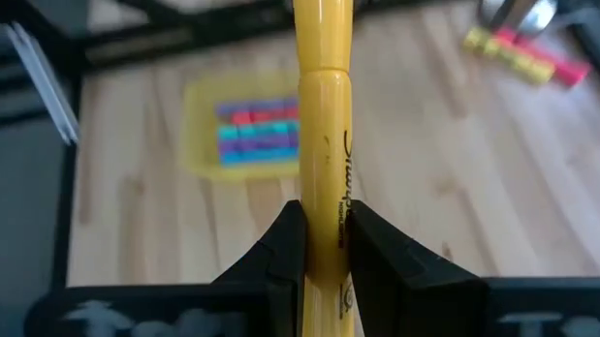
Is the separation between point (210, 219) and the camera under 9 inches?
No.
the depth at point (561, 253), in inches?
13.6 inches.
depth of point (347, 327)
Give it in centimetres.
9.8 centimetres.
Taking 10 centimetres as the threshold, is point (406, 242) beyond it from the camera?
No.
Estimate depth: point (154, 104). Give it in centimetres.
46.0 centimetres.
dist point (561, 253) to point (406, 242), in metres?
0.386 metres.
